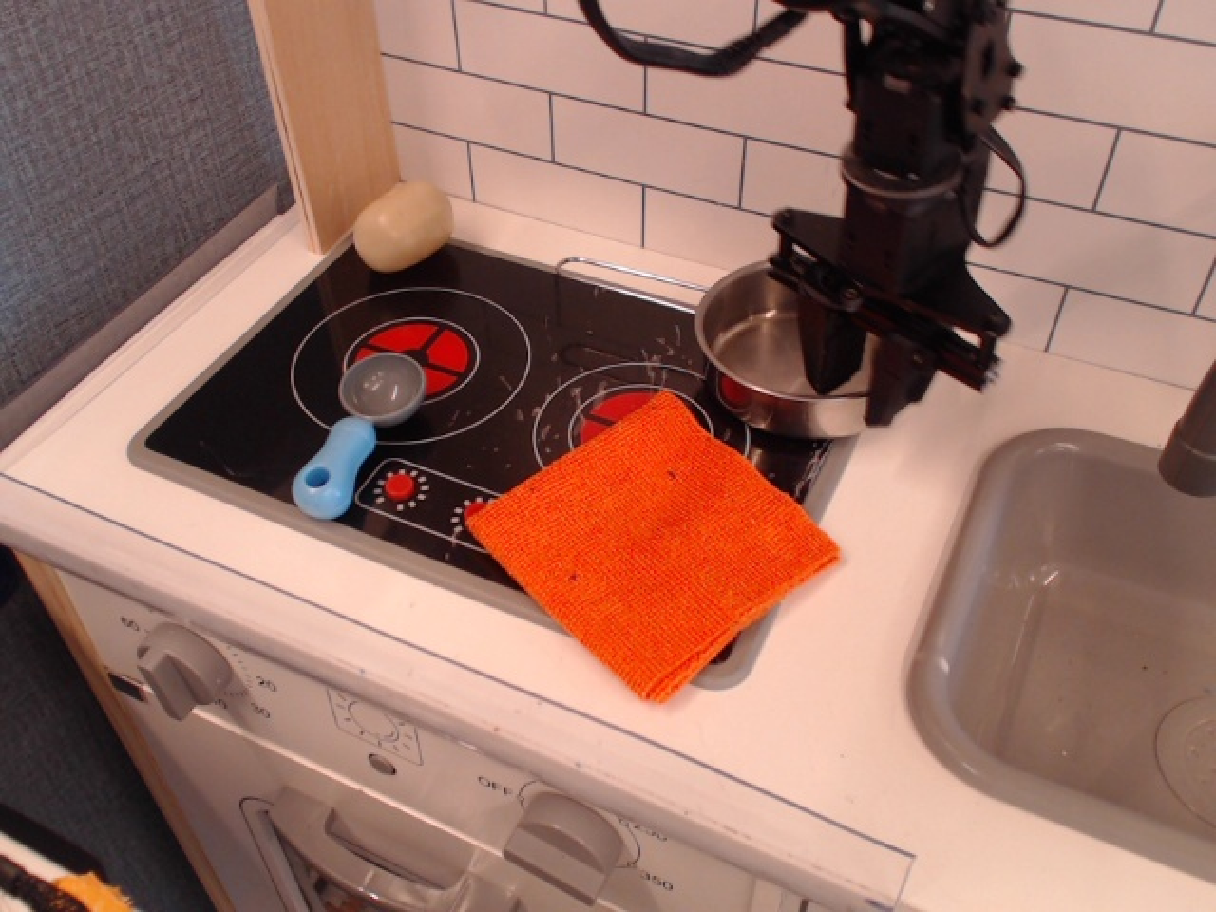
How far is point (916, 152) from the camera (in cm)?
36.8
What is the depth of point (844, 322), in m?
0.45
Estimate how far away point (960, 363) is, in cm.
41.2
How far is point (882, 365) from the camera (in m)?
0.43
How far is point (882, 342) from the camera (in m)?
0.42
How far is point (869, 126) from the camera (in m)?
0.37
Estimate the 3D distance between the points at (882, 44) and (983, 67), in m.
0.04
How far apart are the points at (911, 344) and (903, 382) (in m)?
0.02
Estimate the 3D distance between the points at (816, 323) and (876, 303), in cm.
2.4
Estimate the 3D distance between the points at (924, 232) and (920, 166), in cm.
3.2
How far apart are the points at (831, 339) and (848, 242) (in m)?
0.05
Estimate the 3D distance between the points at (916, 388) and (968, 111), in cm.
13.0
